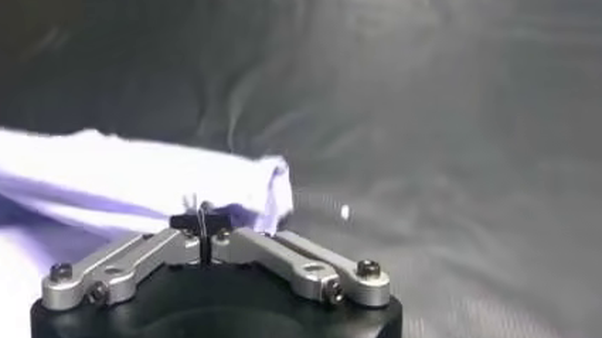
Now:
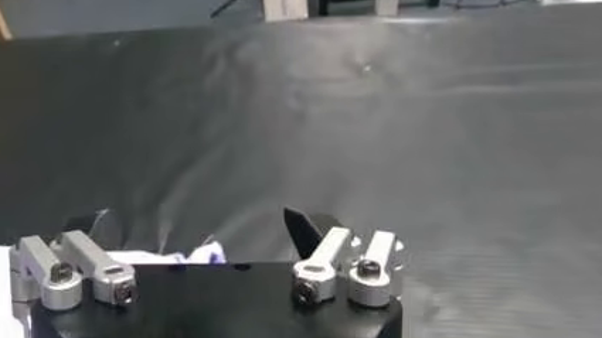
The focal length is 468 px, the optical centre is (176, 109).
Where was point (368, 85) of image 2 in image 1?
[427, 20]
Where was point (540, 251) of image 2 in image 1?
[546, 168]
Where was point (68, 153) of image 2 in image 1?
[147, 43]
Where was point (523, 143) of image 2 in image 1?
[555, 84]
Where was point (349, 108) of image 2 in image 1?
[403, 35]
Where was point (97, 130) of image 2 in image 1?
[172, 27]
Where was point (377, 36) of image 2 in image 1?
out of view
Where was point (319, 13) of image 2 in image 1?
out of view
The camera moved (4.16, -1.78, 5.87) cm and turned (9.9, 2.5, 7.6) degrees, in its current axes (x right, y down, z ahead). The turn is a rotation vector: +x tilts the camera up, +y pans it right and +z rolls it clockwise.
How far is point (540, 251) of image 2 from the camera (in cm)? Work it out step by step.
Match in image 1: (546, 168)
Lens distortion: small
Corrected for the turn = (546, 168) rotated by (-9.9, -2.5, -7.6) degrees = (533, 200)
Disparity in y = 200 − 251 = -51 px
Pixels from centre = 200 − 109 = 91 px
Depth = (focal length × move down − pixels from centre × move ahead) ÷ disparity = (468 × (-1.78) − 91 × 5.87) ÷ (-51) = (-833.04 − 534.17) ÷ (-51) = -1367.21 ÷ (-51) = 26.8 cm
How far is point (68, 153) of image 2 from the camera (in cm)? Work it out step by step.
Match in image 1: (147, 43)
Lens distortion: small
Corrected for the turn = (147, 43) rotated by (-9.9, -2.5, -7.6) degrees = (124, 130)
Disparity in x = 124 − 68 = 56 px
Pixels from centre = 124 − 176 = -52 px
Depth = (focal length × move right − pixels from centre × move ahead) ÷ disparity = (468 × 4.16 − (-52) × 5.87) ÷ 56 = (1946.88 − (-305.24)) ÷ 56 = 2252.12 ÷ 56 = 40.2 cm
